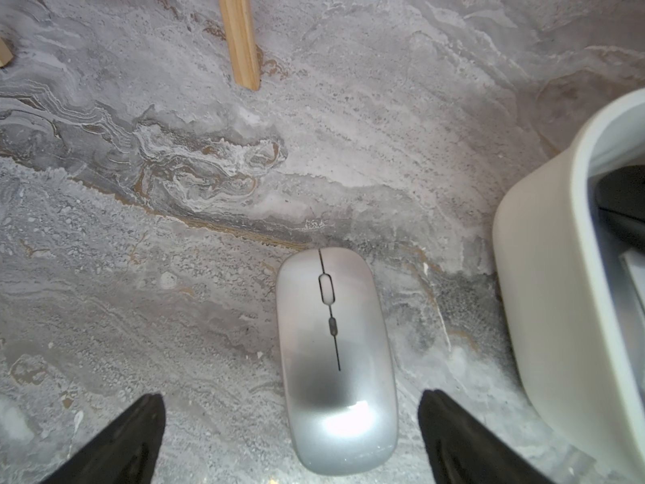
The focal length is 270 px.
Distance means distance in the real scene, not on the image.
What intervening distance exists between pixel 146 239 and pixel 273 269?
0.268ft

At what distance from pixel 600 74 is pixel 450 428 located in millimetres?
254

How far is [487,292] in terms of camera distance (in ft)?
0.570

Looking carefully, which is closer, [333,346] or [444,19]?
[333,346]

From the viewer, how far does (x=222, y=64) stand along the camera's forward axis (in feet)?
0.612

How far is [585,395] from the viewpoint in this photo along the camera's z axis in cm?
11.7

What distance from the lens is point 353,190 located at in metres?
0.178

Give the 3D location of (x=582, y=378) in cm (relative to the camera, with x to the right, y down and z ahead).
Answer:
(10.0, 5.0, 11.7)

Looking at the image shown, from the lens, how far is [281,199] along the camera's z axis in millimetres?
172

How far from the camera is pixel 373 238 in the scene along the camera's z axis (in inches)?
6.83

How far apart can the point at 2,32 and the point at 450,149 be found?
0.329 m

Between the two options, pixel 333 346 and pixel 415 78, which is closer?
pixel 333 346

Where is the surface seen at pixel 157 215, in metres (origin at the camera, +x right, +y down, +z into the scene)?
(-0.105, -0.016, 0.162)

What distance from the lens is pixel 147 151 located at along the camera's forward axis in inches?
6.67

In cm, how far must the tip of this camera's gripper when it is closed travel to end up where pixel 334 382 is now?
4.3

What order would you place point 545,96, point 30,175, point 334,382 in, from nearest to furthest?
point 334,382, point 30,175, point 545,96

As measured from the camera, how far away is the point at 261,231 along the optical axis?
0.548 feet

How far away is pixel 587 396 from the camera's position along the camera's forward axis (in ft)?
0.381

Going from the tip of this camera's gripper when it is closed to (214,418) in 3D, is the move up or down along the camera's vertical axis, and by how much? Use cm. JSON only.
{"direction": "down", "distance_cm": 4.0}

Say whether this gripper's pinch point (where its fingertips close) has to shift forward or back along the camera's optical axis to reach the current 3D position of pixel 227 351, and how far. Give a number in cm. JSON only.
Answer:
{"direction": "forward", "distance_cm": 5.8}

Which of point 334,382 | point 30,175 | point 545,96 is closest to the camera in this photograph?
point 334,382

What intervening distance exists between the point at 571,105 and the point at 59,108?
1.143 ft

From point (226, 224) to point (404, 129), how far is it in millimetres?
132

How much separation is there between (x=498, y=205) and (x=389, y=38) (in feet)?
0.433

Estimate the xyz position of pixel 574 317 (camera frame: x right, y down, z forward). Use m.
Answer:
(0.097, 0.028, 0.118)

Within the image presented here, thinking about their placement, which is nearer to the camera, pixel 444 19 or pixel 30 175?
pixel 30 175

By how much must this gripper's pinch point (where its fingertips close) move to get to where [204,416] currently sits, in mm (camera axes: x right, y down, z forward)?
(-56, 39, 50)
